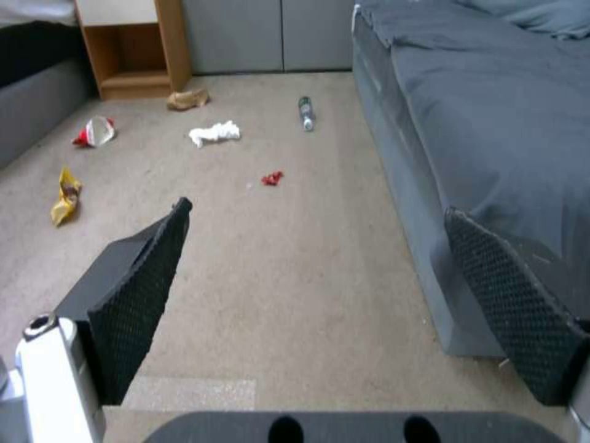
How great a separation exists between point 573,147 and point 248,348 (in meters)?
0.535

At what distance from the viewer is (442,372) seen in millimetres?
507

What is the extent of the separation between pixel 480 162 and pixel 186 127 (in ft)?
3.811

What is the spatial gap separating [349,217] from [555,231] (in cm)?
50.9

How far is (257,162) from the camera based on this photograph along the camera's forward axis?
104.4 cm

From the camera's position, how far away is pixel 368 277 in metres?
0.661

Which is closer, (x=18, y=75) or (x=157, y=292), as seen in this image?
(x=157, y=292)

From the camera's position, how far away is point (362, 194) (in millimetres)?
890

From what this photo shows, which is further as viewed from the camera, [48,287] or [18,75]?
[18,75]

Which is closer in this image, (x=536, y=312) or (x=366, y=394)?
(x=536, y=312)

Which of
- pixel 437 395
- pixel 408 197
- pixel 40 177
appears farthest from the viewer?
pixel 40 177

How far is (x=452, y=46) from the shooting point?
0.730m

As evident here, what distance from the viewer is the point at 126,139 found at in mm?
1206

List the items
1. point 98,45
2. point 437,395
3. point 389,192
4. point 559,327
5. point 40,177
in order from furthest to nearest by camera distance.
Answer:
point 98,45, point 40,177, point 389,192, point 437,395, point 559,327

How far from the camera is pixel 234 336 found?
0.571 metres

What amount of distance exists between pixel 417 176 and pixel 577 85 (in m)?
0.292

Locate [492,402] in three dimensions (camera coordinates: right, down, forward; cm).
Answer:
(31.1, 21.4, 47.1)

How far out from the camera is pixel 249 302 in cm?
62.7

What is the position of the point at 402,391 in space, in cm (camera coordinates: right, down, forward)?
(17.5, 20.8, 48.8)

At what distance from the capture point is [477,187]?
1.223 ft

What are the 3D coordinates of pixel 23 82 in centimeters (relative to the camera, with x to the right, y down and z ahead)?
(-105.7, -40.4, 114.9)

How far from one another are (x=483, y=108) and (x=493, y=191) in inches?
6.99

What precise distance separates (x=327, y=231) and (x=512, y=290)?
2.272 feet
